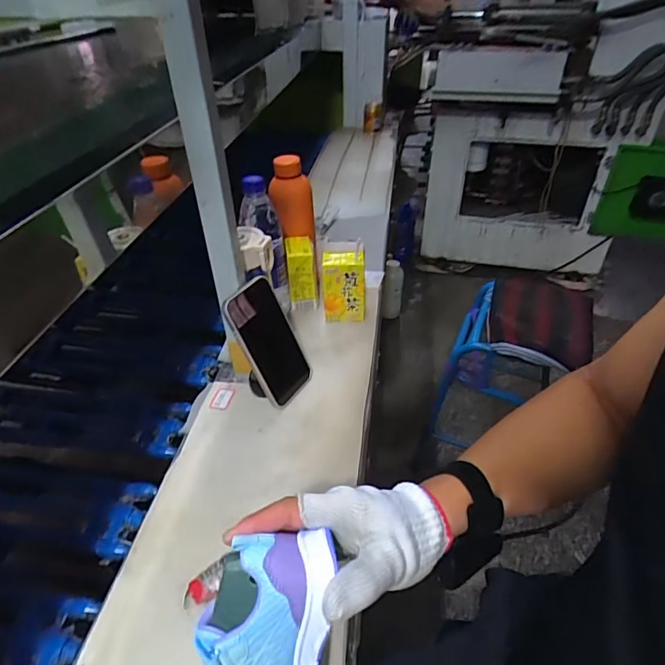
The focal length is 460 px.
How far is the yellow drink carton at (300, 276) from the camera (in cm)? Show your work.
Edge pixels: (298, 237), (305, 304)
True span ~ 11.3 cm
Apparent span = sqrt((305 - 298)**2 + (304 - 237)**2) = 67 px
Depth = focal length * true span / apparent span = 460 * 11.3 / 67 = 77.6 cm
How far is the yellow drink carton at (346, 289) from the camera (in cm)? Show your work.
Edge pixels: (343, 251), (343, 321)
True span ~ 11.2 cm
Apparent span = 321 - 251 = 70 px
Depth = focal length * true span / apparent span = 460 * 11.2 / 70 = 73.6 cm
